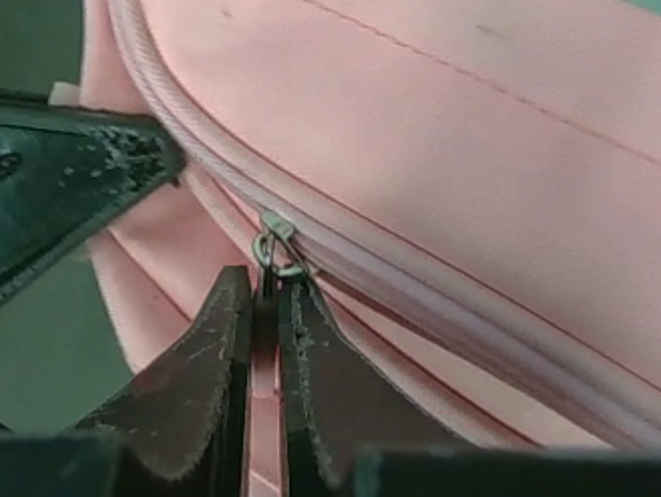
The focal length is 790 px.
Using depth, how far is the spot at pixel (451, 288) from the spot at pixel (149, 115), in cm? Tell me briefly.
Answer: Close to 7.2 cm.
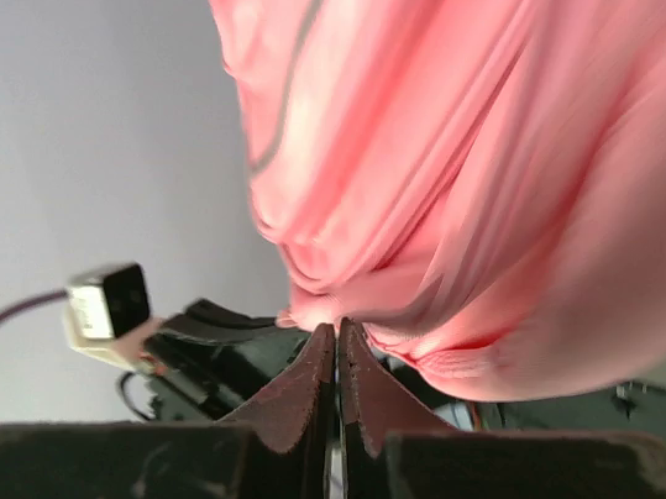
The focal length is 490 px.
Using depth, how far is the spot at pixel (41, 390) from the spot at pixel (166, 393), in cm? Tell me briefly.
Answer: Close to 59.7 cm.
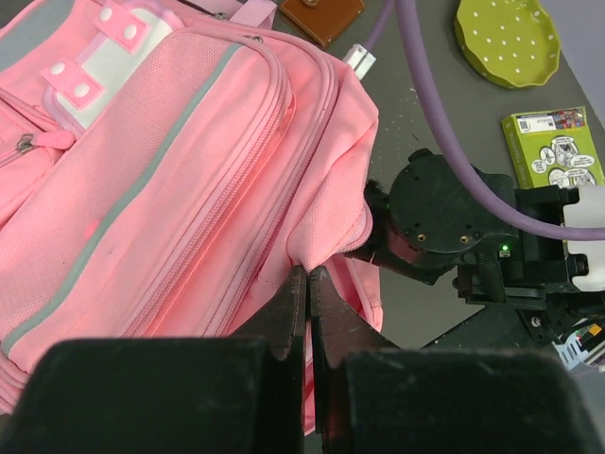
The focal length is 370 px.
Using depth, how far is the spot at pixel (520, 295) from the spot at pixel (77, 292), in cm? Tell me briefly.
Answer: Close to 26.9 cm.
